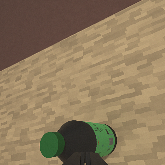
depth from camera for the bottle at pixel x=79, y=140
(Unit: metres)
0.21 m or so.

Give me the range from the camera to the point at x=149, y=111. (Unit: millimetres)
It's 303 mm away.

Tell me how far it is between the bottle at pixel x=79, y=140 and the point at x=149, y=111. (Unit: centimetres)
My estimate is 17 cm.

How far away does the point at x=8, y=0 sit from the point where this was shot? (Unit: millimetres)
Maybe 2332 mm.

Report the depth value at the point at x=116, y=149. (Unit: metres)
It's roughly 0.31 m from the lens.

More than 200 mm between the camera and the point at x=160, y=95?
yes

